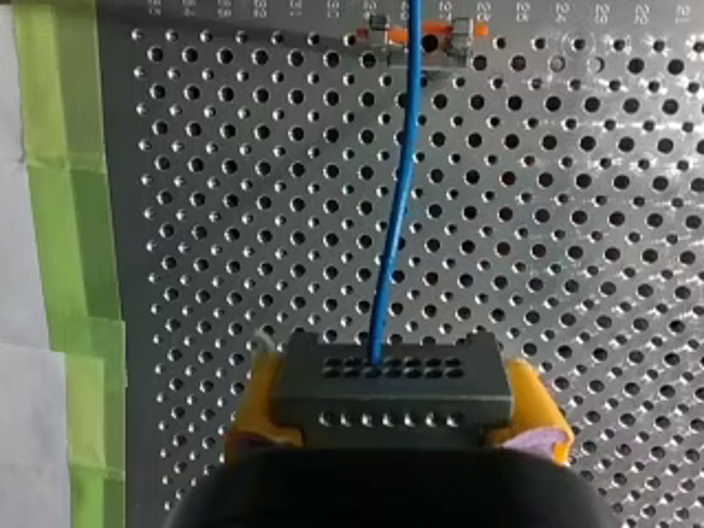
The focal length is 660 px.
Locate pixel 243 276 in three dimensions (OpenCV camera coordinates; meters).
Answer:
(-0.066, 0.007, 0.406)

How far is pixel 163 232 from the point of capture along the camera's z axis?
0.409 metres

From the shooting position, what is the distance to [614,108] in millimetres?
348

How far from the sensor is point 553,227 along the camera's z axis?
0.368 meters

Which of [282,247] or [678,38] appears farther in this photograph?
[282,247]

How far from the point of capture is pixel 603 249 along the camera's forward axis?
1.202 feet

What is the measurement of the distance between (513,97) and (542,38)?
3.3 cm

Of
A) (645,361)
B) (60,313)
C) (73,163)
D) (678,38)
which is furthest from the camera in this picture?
(60,313)

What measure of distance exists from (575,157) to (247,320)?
0.215 m

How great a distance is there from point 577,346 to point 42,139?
1.110ft

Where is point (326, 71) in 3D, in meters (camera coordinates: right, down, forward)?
(-0.014, -0.106, 0.368)

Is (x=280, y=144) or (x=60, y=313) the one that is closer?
(x=280, y=144)

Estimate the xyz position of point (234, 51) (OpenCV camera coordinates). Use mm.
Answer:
(-65, -117, 375)

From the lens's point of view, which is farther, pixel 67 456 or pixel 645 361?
pixel 67 456

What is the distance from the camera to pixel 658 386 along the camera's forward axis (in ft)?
1.246

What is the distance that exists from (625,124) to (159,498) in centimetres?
37.7

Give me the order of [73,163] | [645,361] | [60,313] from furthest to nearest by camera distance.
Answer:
1. [60,313]
2. [73,163]
3. [645,361]

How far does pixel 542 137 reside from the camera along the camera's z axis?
35.8cm

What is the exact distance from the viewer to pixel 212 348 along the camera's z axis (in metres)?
0.421

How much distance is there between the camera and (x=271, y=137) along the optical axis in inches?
15.05

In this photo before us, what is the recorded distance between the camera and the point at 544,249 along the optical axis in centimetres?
37.5

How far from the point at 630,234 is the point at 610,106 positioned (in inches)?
2.81

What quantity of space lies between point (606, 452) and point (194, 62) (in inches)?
13.08
